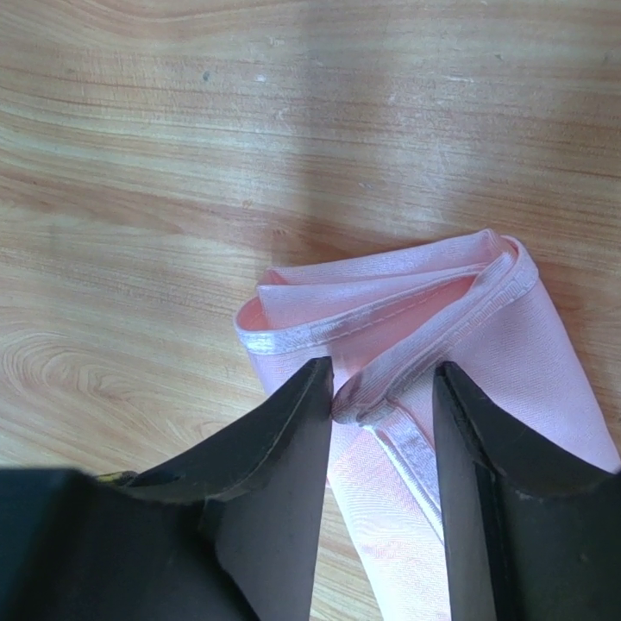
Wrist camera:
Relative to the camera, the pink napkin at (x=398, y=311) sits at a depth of 15.3 cm.
